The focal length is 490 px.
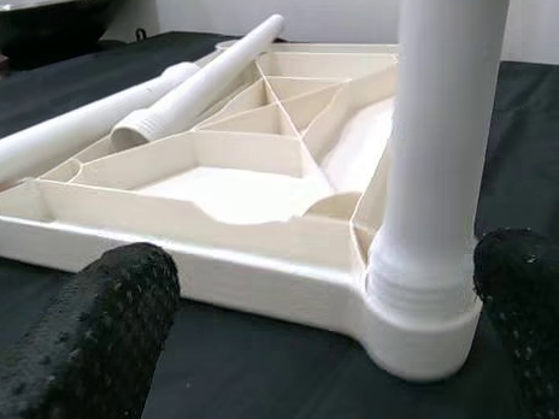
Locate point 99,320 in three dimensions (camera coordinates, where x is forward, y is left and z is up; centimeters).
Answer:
(7.0, 2.5, -1.6)

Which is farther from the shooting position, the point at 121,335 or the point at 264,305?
the point at 264,305

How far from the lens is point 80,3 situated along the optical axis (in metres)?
0.86

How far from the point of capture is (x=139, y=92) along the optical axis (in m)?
0.45

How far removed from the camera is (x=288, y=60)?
0.60 m

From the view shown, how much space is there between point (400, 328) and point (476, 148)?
0.08m

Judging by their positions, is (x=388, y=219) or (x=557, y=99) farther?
(x=557, y=99)

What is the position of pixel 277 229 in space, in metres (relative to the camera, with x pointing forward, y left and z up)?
(0.246, 0.001, -0.010)

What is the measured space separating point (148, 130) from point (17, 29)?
2.048 feet

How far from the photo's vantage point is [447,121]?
164mm

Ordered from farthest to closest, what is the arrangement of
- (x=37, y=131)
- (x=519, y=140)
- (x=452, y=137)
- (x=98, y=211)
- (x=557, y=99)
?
(x=557, y=99), (x=519, y=140), (x=37, y=131), (x=98, y=211), (x=452, y=137)

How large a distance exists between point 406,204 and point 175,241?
0.426 ft

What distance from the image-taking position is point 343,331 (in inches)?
9.25

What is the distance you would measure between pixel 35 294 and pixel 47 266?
2.5 centimetres

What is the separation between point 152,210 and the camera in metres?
0.26

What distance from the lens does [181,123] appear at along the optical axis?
0.43 metres

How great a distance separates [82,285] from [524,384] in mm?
75

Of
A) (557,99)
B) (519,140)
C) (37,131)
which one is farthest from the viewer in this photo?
(557,99)

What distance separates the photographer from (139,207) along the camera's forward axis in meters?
0.26

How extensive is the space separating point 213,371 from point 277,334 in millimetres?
36

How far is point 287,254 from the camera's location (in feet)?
0.82

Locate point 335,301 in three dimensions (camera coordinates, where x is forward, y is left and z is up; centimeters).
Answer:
(22.8, -2.6, -4.3)

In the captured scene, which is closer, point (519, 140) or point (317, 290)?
point (317, 290)
